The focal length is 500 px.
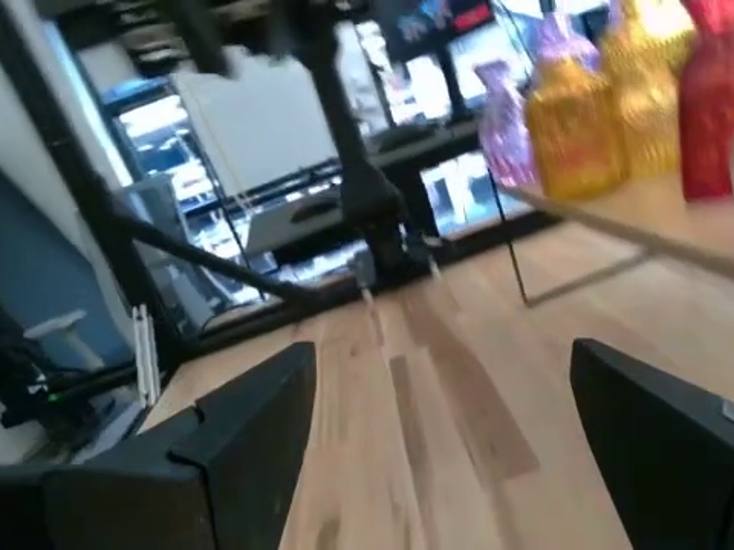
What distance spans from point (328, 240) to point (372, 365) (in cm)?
59.5

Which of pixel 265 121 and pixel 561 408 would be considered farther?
pixel 265 121

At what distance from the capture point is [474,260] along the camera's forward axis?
0.741 metres

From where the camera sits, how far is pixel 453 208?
1181 millimetres

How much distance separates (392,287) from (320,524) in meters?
0.436

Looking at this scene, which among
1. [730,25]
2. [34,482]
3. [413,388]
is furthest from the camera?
[413,388]

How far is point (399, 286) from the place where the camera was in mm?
750

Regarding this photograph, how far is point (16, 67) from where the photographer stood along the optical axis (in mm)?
639

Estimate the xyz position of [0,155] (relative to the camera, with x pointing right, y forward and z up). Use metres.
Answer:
(-2.160, 3.057, 0.710)

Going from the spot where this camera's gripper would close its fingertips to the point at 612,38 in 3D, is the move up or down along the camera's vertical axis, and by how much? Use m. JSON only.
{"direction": "up", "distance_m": 0.179}

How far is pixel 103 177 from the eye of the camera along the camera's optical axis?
0.709 metres

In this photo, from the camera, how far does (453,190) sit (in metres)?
1.169

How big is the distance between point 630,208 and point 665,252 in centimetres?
6.0

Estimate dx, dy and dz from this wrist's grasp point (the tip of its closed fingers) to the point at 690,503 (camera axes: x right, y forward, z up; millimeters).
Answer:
(28, -42, -13)

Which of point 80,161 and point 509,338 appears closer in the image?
point 509,338

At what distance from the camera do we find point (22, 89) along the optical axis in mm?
646

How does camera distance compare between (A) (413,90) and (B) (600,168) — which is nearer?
(B) (600,168)

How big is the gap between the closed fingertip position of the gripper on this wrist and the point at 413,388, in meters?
0.378

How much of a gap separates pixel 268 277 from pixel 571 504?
1.838ft

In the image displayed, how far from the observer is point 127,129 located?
3.363 meters

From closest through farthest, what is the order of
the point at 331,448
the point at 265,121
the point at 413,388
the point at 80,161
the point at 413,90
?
the point at 331,448, the point at 413,388, the point at 80,161, the point at 413,90, the point at 265,121

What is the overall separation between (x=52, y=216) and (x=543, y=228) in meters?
3.221

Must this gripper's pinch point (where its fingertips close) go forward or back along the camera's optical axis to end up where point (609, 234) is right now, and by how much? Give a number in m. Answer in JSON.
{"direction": "forward", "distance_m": 0.181}

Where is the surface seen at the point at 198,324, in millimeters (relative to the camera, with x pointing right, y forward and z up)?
(-286, 865, -85)

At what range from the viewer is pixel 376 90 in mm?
3127

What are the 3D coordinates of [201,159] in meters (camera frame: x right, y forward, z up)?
(-1.096, 3.371, 0.768)
